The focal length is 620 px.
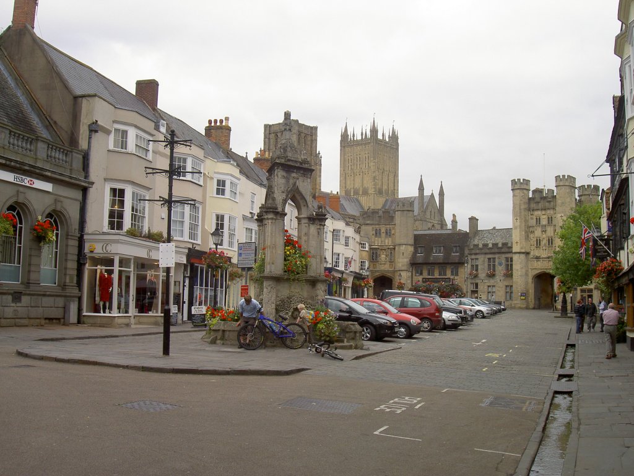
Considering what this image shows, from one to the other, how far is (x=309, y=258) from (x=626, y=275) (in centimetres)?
1141

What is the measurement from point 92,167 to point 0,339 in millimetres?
10093

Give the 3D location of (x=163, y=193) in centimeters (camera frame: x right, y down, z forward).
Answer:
(-763, -223, 3059)

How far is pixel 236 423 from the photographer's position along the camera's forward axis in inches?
307

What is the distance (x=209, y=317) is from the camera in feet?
64.1

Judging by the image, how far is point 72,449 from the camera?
243 inches

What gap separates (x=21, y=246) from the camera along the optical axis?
2130 centimetres

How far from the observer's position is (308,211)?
19578 millimetres

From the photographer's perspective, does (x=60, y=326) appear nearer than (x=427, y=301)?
Yes

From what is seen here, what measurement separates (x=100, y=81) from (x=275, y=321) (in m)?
19.0

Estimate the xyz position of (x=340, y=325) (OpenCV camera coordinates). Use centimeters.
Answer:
(72, 264, 1870)

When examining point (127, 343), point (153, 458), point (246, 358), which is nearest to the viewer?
point (153, 458)

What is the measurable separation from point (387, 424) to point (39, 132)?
20.6 meters

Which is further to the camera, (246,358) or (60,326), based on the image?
(60,326)

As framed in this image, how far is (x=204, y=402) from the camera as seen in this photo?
9.06 meters

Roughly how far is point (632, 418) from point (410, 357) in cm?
895

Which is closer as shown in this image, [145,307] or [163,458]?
[163,458]

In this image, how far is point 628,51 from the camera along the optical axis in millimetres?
23281

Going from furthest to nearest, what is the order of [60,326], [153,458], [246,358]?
[60,326], [246,358], [153,458]

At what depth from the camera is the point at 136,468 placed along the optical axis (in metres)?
5.69

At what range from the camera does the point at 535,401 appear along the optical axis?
10.9 m

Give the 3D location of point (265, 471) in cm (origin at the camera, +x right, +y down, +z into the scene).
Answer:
(-49, 222, 588)

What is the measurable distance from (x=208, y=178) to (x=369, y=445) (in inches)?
1176
